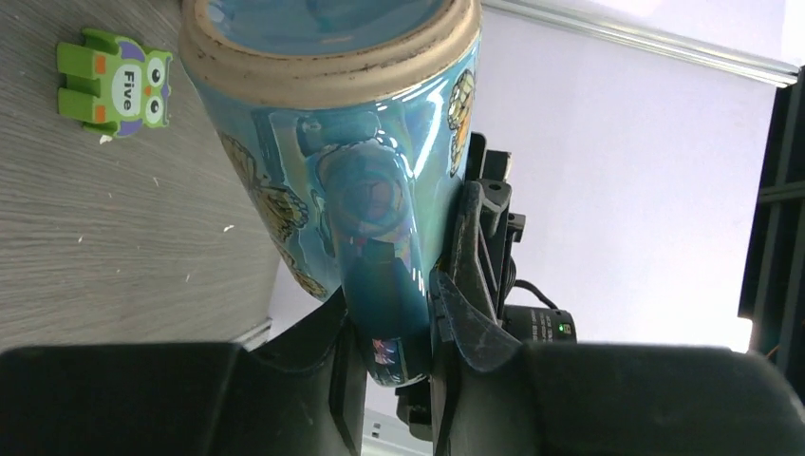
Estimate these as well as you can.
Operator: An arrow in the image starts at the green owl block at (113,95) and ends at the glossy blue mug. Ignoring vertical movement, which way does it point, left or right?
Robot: right
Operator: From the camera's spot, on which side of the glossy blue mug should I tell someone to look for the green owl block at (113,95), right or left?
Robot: left
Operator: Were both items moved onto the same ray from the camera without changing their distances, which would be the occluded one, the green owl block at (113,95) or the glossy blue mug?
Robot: the green owl block
